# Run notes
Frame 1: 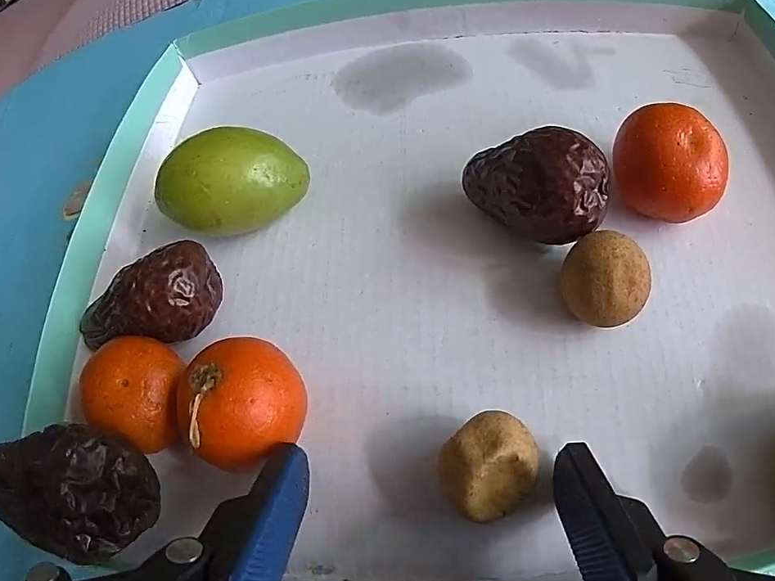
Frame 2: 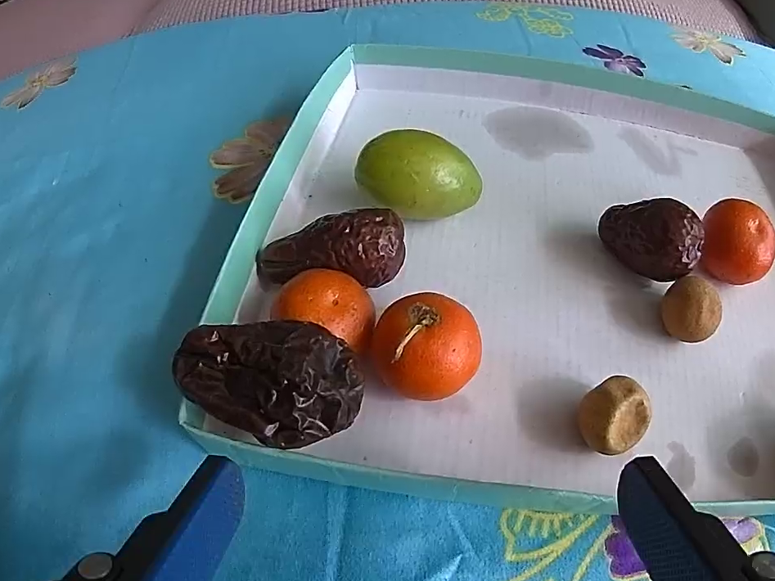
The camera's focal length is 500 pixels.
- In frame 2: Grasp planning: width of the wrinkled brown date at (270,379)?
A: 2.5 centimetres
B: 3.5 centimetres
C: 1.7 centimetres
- B
